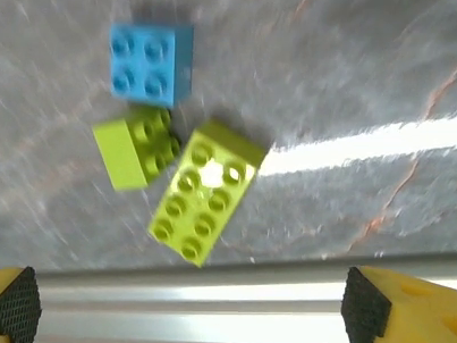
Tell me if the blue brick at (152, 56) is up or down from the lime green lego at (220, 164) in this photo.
Up.
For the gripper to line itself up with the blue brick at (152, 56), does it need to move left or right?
Left.
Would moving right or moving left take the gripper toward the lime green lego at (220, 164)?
Right.
